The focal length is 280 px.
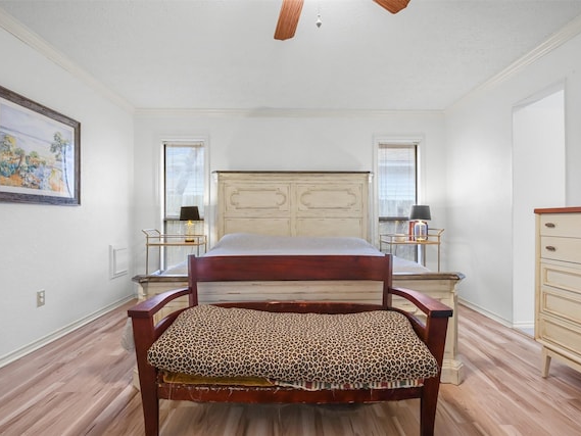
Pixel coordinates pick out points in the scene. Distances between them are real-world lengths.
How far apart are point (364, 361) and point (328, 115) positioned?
3344 millimetres

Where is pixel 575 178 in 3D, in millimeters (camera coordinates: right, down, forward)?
(2223, -309, 2179)

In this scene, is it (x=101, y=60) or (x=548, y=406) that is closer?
(x=548, y=406)

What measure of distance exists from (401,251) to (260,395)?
10.6 ft

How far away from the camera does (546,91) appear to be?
245 cm

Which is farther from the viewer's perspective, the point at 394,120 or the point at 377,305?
the point at 394,120

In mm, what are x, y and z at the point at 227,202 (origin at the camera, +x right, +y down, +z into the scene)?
(-818, -195, 3608)

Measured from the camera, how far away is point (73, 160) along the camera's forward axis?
9.00ft

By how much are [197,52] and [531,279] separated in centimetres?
384

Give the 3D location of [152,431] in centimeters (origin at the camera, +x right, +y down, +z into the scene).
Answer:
(-61, 94, 123)

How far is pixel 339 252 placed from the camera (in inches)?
96.4

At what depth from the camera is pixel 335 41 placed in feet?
7.58

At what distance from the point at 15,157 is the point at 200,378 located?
2285mm

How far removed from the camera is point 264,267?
168 centimetres

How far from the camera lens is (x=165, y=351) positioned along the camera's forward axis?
3.79 feet

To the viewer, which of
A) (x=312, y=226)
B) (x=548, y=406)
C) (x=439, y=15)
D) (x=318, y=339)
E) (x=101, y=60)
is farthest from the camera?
(x=312, y=226)

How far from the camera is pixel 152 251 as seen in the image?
3.80m

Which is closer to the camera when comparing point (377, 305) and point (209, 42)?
point (377, 305)

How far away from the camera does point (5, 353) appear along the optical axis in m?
2.03

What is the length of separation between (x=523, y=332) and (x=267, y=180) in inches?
122

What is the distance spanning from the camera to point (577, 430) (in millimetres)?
1399

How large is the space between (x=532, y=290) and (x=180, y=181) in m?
4.28

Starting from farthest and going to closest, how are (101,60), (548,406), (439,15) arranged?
(101,60), (439,15), (548,406)
